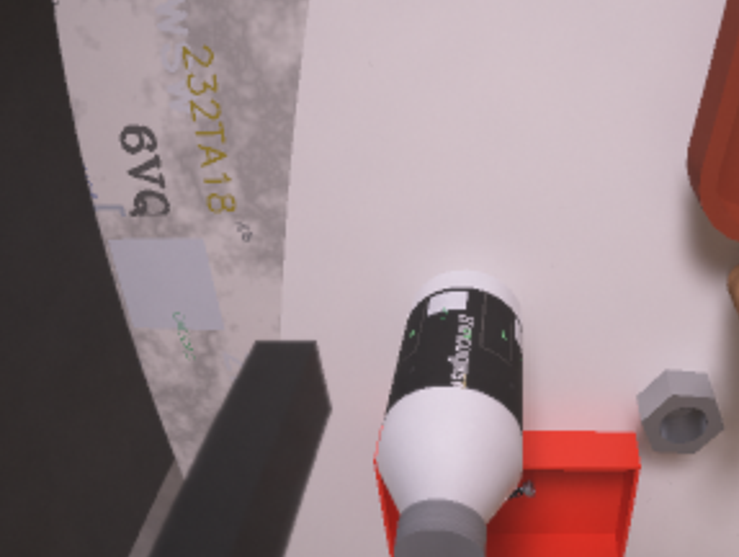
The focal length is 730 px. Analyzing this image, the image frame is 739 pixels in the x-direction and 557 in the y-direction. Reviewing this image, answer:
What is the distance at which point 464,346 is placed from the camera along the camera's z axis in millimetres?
279

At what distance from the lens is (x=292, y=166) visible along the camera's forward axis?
12.56 inches

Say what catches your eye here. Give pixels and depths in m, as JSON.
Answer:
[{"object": "bottle", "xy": [454, 424], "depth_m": 0.244}, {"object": "nut", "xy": [683, 426], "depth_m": 0.343}]

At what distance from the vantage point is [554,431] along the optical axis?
0.368m

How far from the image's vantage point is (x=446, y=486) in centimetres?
23.3

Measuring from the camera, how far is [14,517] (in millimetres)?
530

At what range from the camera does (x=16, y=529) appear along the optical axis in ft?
1.741

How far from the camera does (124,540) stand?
0.696 metres
